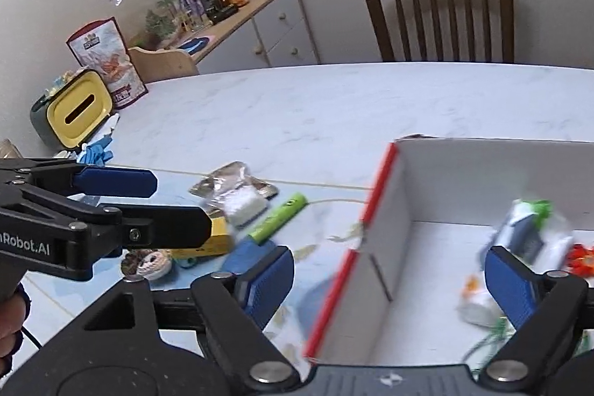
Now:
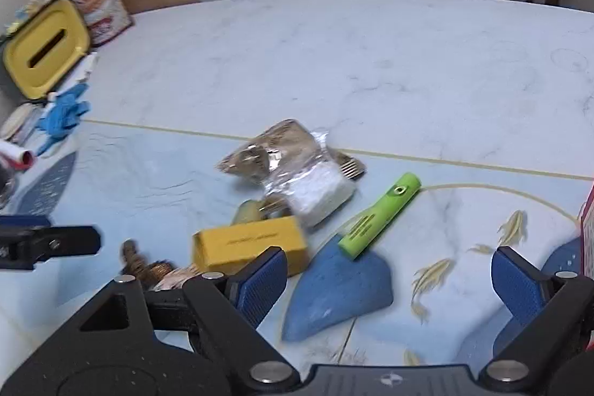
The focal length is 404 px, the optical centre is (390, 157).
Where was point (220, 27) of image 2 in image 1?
[209, 96]
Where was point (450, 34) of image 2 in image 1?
[361, 95]
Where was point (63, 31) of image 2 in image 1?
[92, 96]
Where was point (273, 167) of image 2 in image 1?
[216, 189]
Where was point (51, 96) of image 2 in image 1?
[83, 145]
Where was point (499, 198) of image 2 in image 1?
[356, 207]
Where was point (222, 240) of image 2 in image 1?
hidden
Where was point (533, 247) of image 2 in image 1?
hidden
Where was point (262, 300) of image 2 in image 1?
on the gripper
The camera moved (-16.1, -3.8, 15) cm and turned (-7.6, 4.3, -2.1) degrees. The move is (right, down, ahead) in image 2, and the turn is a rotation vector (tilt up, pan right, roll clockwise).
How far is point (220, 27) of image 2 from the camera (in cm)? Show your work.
In image 1: (209, 96)
Lens distortion: too large to triangulate
Estimated depth ~ 56.8 cm
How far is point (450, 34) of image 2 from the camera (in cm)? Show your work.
In image 1: (361, 95)
Lens distortion: small
Corrected for the turn = (361, 95) rotated by (7.6, -4.3, 2.1) degrees = (332, 36)
Shift in x = 332 - 450 = -118 px
Pixels from centre = 332 - 390 = -58 px
Depth = (focal length * move right - pixels from centre * move ahead) / shift = (404 * (-16.1) - (-58) * 15) / (-118) = (-6504.4 - (-870)) / (-118) = -5634.4 / (-118) = 47.7 cm
